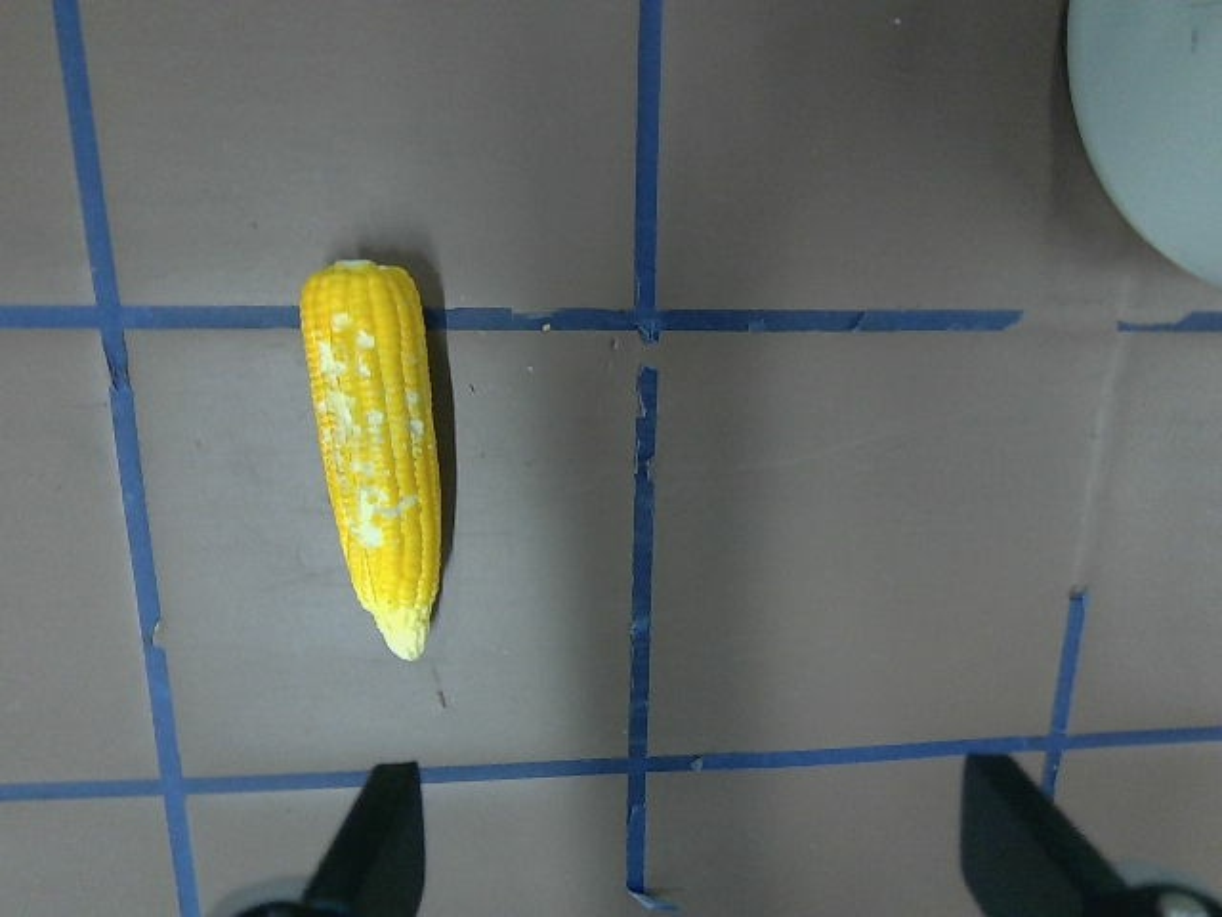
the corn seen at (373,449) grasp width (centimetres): 5
